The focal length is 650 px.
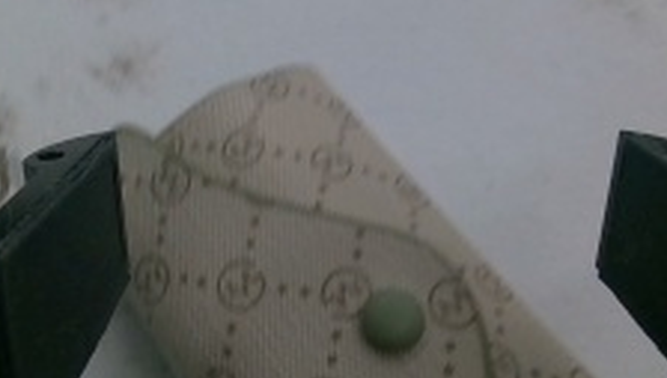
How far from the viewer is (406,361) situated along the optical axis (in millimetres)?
106

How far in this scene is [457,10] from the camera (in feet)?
0.625

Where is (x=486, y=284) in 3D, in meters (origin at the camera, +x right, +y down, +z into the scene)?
(0.027, 0.017, 0.117)

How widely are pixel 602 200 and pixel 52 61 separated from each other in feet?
0.484

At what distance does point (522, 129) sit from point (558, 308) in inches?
1.90

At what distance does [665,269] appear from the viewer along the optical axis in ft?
0.300

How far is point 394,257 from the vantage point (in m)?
0.114

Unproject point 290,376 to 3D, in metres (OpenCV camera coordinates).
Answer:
(-0.007, 0.031, 0.107)

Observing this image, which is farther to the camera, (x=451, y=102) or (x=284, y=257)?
(x=451, y=102)

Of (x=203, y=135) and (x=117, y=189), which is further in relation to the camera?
(x=203, y=135)

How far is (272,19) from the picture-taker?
0.184 meters

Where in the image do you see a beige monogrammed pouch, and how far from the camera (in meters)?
(332, 328), 0.109 meters

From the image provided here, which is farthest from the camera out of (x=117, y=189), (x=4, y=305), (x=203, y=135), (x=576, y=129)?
(x=576, y=129)

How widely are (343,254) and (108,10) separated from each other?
0.115m

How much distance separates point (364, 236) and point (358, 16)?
0.301 feet

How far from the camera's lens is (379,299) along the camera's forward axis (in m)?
0.109

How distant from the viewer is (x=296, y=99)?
140 mm

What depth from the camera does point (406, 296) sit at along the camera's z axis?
0.110 metres
